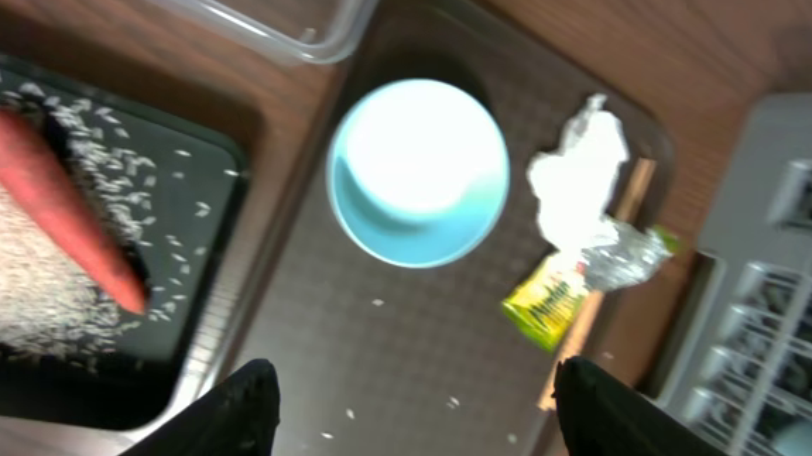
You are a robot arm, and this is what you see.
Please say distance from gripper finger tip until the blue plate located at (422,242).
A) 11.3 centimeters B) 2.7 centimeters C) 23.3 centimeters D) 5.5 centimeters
C
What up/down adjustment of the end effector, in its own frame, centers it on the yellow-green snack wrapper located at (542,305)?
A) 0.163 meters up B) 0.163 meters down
B
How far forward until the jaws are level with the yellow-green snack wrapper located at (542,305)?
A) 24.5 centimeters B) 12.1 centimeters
A
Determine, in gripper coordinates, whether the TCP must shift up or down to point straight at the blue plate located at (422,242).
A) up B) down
B
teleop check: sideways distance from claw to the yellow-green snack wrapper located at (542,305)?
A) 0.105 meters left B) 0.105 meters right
B
